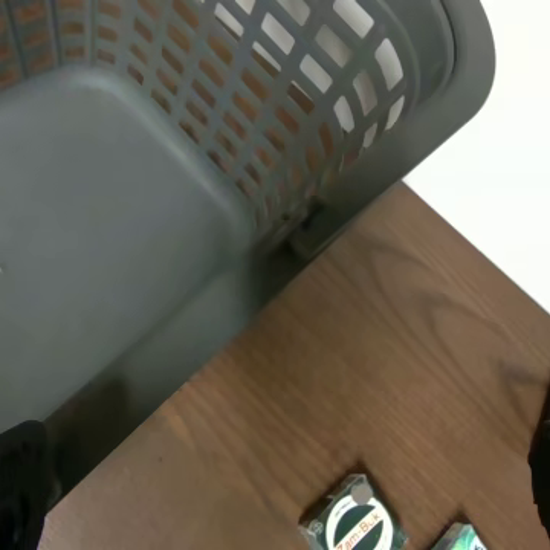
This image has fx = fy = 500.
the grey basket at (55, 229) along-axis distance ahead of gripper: 27.4 centimetres
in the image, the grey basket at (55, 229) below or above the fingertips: above
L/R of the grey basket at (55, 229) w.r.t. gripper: left
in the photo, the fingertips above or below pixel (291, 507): above
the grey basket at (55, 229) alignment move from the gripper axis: left: 17.3 centimetres and down: 5.9 centimetres
